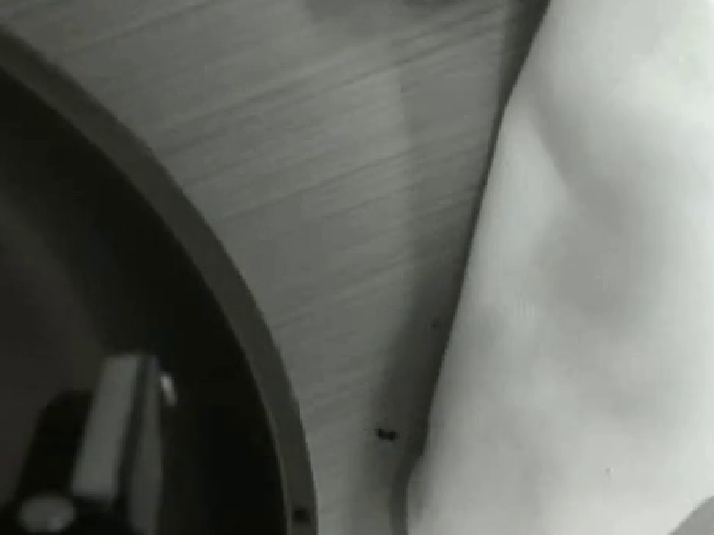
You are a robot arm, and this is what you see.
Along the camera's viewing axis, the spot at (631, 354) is 0.318 meters out.
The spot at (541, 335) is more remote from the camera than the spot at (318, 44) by 0.044 meters.
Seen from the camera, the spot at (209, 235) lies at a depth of 0.236 meters.
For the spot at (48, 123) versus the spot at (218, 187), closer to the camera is the spot at (48, 123).
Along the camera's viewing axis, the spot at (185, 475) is 0.287 meters out.
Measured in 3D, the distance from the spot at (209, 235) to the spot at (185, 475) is 0.079 meters.
